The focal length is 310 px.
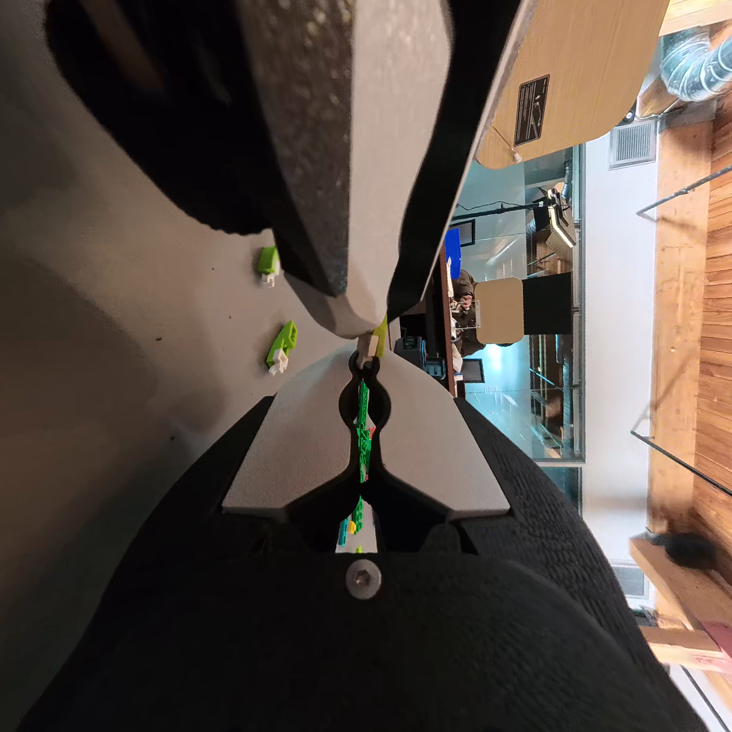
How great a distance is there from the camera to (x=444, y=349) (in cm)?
176.6

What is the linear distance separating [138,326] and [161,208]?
0.040 metres

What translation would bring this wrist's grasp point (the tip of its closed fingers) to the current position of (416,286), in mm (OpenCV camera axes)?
(17, -18, -45)

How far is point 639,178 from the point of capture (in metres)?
3.129

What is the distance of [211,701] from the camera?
0.126 ft

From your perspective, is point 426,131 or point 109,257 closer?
point 426,131

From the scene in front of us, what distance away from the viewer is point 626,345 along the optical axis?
11.166ft

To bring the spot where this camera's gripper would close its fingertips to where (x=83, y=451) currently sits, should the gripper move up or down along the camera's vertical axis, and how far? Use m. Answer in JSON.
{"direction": "down", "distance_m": 0.028}

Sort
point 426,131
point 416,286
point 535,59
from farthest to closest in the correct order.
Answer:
point 535,59 > point 416,286 > point 426,131

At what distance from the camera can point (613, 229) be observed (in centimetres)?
326.1

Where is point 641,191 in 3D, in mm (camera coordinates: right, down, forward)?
(2819, -1781, 3143)

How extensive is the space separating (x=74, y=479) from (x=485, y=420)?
0.102 m

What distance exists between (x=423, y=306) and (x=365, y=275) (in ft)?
5.699

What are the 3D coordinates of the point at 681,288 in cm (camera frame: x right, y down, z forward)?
(322.8, -79.5, 314.6)

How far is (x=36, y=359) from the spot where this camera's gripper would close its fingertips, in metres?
0.106

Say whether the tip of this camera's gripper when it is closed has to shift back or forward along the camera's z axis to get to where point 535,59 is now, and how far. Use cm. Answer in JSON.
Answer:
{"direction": "forward", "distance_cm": 23.5}

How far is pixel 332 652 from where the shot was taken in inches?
1.67

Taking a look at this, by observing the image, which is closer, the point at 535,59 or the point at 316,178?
the point at 316,178

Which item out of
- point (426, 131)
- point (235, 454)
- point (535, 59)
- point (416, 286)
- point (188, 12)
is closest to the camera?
point (188, 12)

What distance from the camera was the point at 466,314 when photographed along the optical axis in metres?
1.813

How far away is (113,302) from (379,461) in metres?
0.081

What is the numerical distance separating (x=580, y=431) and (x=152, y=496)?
15.134ft

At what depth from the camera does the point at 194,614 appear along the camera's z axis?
46 mm

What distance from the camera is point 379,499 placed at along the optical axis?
7.5 cm

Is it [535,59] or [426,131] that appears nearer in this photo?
[426,131]

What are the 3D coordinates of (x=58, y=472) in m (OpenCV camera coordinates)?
(-0.067, 0.023, 0.067)

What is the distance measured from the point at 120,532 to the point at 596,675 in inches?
3.99
